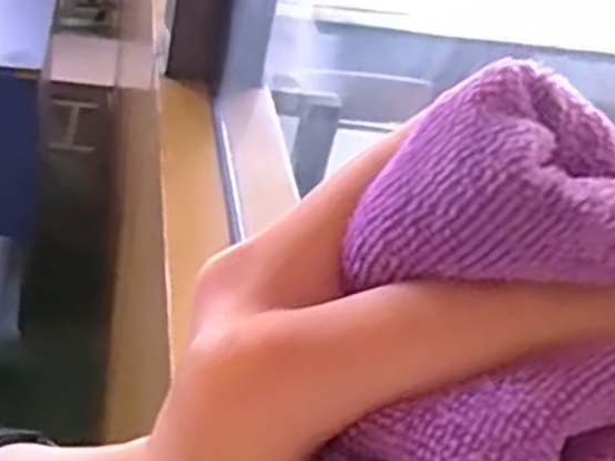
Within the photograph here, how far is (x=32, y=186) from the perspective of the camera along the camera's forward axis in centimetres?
187.9

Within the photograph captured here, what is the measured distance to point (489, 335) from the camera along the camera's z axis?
126mm

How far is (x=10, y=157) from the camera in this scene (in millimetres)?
1773

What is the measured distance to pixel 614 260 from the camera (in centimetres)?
12.8

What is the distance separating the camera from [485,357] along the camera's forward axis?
12.5 cm

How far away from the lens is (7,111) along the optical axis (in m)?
1.67

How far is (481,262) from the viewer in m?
0.13

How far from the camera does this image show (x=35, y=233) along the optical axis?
196.0 centimetres
